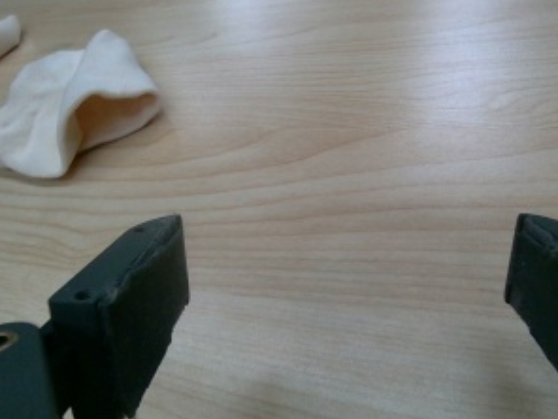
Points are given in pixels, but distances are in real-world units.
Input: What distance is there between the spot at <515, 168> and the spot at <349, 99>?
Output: approximately 8.3 cm
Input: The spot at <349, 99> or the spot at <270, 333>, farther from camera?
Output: the spot at <349, 99>
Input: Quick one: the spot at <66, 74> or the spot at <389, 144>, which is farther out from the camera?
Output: the spot at <66, 74>
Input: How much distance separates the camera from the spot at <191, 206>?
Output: approximately 17.1 cm
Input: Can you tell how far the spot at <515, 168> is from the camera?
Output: approximately 14.5 cm
